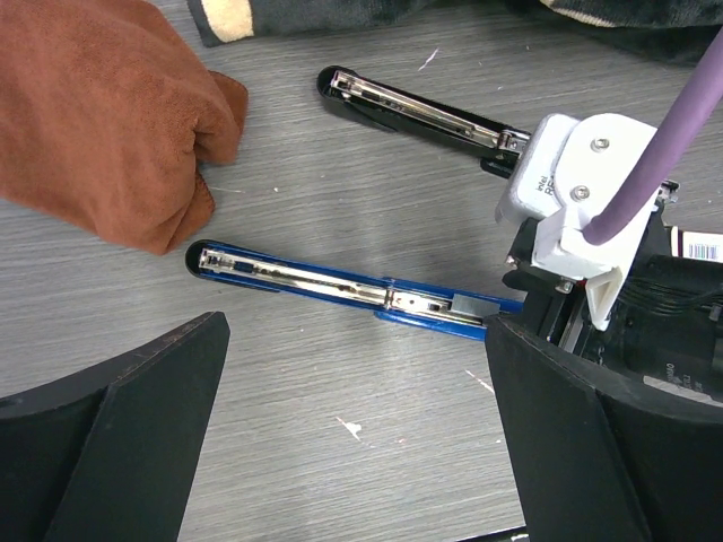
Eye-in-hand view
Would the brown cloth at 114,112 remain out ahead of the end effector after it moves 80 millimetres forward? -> Yes
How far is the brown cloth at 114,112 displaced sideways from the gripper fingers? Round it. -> Left 0.14 metres
